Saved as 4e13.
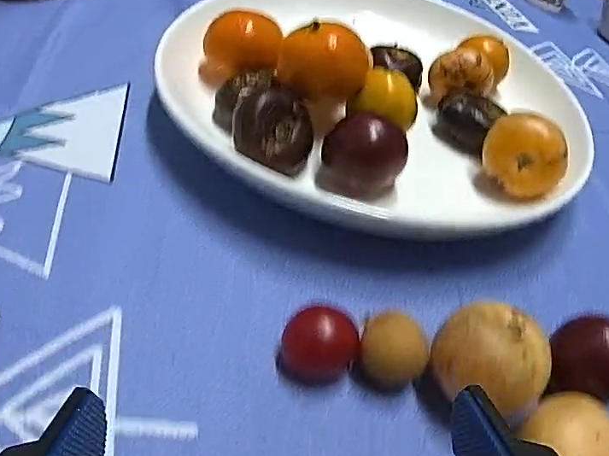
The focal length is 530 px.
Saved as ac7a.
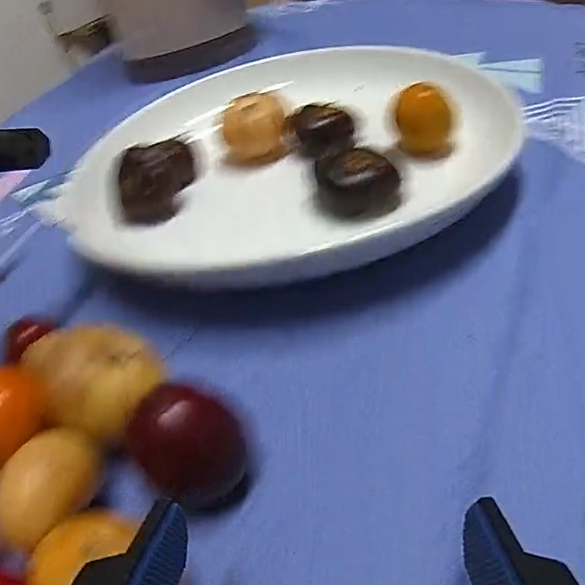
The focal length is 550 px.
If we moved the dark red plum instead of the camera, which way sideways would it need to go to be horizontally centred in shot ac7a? right
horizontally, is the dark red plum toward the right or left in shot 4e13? right
